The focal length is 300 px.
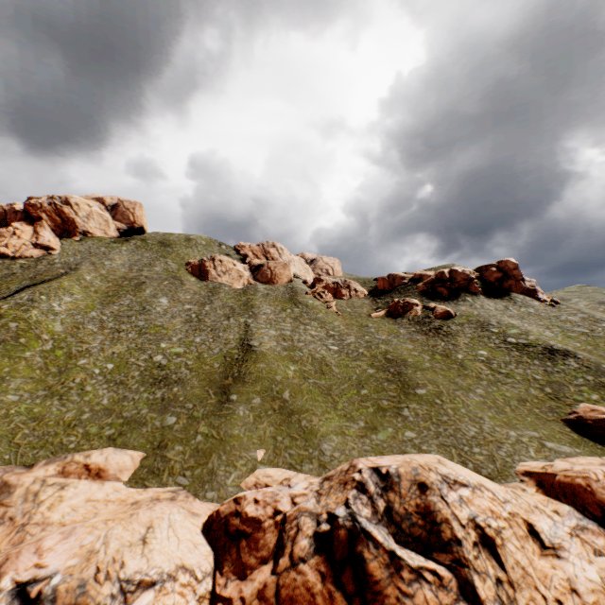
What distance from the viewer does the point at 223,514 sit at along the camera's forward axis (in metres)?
17.6

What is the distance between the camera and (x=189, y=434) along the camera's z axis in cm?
2850

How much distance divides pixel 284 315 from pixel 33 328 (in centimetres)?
3563

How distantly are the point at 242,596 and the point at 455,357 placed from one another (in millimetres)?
36761

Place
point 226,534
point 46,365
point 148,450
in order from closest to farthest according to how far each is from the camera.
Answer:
point 226,534 → point 148,450 → point 46,365

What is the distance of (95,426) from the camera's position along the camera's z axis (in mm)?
29984

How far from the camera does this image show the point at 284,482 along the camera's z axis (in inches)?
912

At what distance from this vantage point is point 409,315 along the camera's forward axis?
55.5m

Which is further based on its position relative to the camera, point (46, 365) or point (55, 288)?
point (55, 288)

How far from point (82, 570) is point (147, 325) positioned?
3906 centimetres

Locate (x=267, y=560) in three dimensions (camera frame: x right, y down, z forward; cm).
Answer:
(-175, 1306, 1534)

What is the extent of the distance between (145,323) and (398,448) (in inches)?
1630

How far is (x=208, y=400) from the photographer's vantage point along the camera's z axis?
109 ft

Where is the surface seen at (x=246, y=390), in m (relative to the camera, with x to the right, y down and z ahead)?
(-6.41, 10.07, 34.47)

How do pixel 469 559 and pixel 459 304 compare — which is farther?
pixel 459 304

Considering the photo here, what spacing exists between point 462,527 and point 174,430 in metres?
24.8

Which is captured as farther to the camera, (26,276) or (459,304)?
(26,276)

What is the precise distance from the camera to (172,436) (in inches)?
1121

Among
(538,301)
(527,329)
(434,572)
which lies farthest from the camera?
(538,301)

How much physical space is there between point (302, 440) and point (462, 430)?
14.7 meters

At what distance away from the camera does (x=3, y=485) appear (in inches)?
822

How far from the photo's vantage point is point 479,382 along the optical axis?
36.0 m

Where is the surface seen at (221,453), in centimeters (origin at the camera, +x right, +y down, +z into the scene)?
(-703, 1311, 2630)
